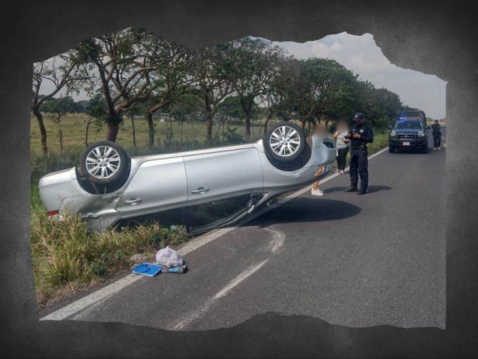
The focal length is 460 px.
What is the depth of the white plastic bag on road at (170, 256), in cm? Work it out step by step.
Edges: (155, 257), (182, 257)
Physical span ≈ 28.4 cm
Span in pixels = 182 - 155 = 27 px
Depth = focal length · physical span / span in pixels = 460 · 28.4 / 27 = 483.9 cm
